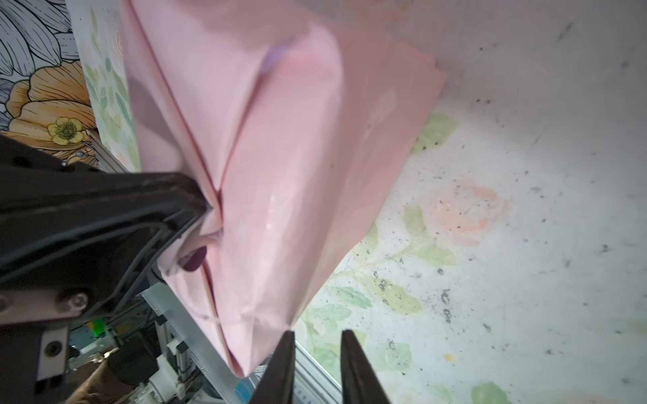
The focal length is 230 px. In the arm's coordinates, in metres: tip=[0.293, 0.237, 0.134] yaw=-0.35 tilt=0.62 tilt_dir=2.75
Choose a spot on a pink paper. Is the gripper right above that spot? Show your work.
Pink paper: pixel (281, 103)
Going straight down, the gripper lands at: (401, 225)
Gap right in the picture ~ -0.006 m
Gap up in the picture ~ 0.085 m
Picture right, in the arm's axes = (cos(yaw), sin(yaw)) = (cos(-0.35), sin(-0.35)) = (0.939, -0.343)
Picture up, in the arm's axes = (-sin(yaw), cos(yaw)) = (0.343, 0.939)
Move = gap right * picture right + gap up * picture up = -0.006 * (0.939, -0.343) + 0.085 * (0.343, 0.939) = (0.024, 0.082) m
New position = tip + move = (0.293, 0.237) + (0.024, 0.082) = (0.317, 0.319) m
Length of the move = sqrt(0.024**2 + 0.082**2) = 0.085 m
Lined up (within 0.02 m)? 0.085 >= 0.02, so no
